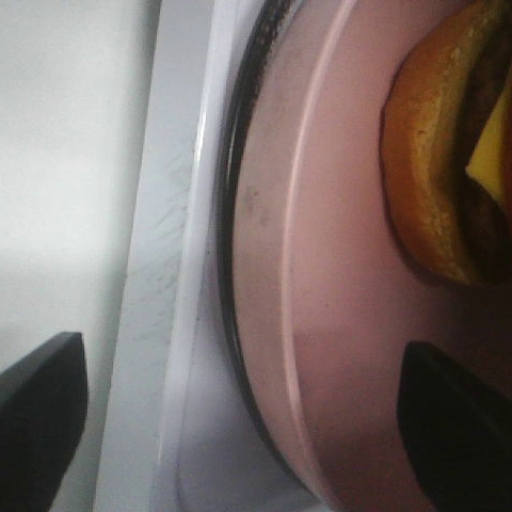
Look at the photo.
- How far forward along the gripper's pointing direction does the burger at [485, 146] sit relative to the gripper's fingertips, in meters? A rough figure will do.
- 0.06 m
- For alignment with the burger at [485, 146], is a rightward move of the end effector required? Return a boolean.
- True
